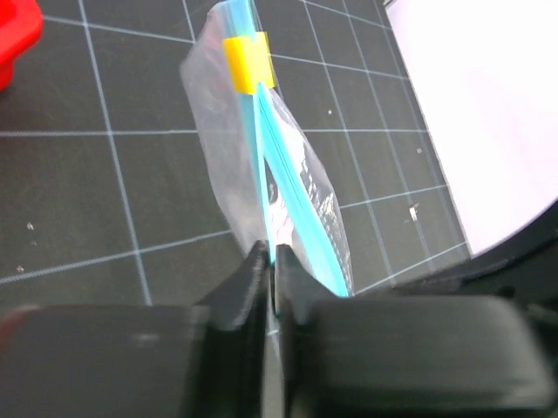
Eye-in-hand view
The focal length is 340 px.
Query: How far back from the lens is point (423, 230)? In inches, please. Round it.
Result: It's 22 in away.
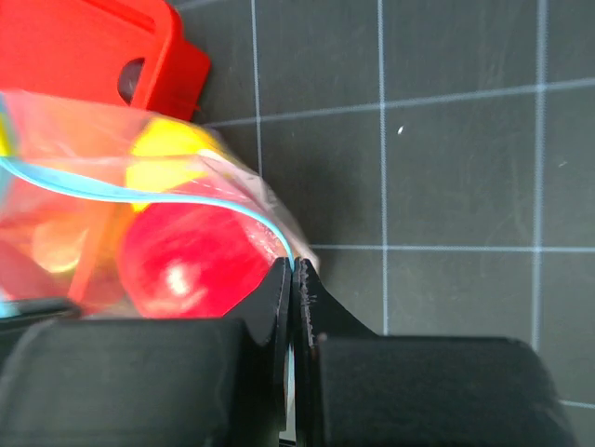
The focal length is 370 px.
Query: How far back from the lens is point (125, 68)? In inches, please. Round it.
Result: It's 11 in away.
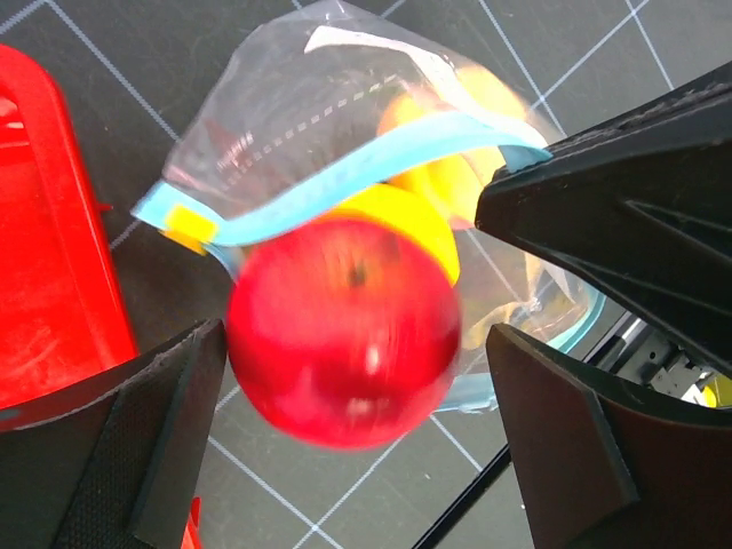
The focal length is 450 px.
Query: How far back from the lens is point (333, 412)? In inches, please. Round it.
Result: It's 5 in away.
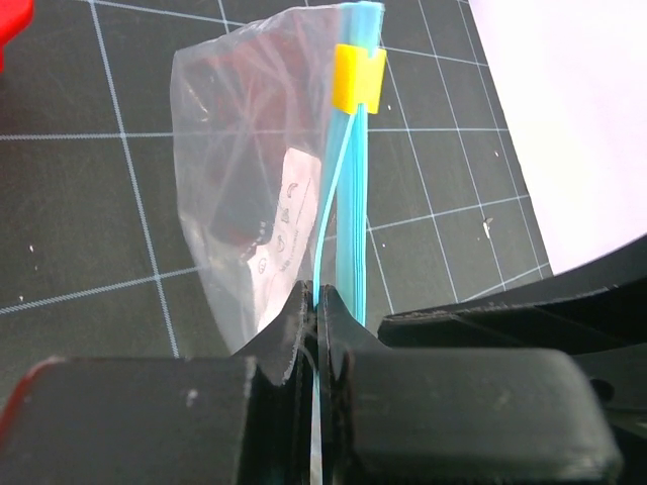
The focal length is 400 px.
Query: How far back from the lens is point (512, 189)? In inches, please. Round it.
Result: It's 23 in away.
